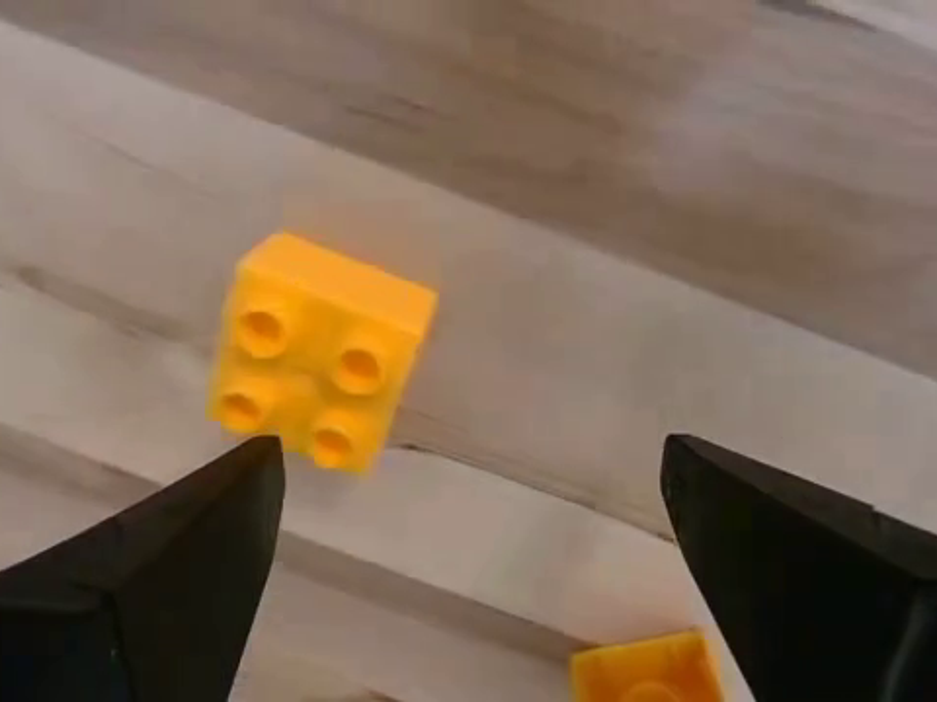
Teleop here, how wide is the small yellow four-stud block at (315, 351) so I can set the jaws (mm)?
30 millimetres or so.
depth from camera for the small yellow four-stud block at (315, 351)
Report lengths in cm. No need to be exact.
It's roughly 10 centimetres from the lens.
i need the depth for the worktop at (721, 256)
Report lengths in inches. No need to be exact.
Roughly 4 inches from the viewpoint.
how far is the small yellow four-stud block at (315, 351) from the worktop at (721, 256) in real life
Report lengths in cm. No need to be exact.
About 7 centimetres apart.
